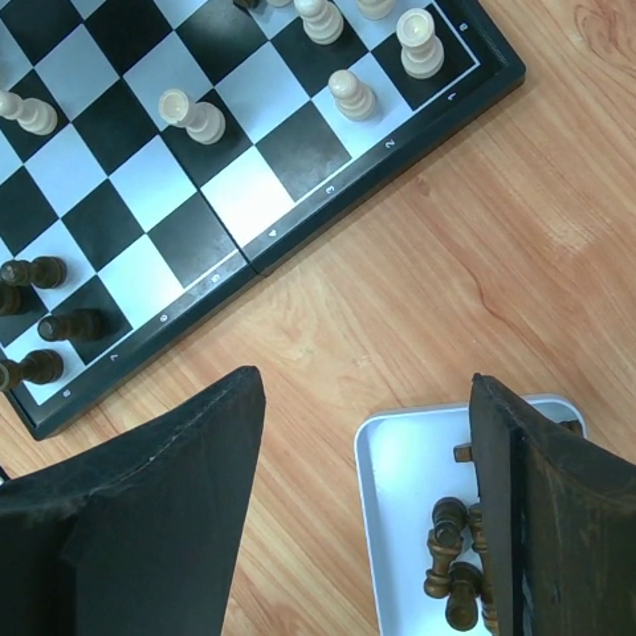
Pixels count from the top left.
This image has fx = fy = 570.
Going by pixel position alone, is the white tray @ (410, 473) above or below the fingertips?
Below

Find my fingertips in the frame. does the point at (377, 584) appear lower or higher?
Lower

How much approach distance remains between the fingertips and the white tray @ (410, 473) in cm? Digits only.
3.0

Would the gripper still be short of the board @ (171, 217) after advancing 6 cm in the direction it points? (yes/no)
Yes

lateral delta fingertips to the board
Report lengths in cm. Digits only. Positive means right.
-9.2

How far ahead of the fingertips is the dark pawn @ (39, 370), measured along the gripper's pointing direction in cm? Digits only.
6.4

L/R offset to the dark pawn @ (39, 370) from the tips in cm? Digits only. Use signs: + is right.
-15.4

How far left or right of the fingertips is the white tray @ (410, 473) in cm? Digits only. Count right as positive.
1.7

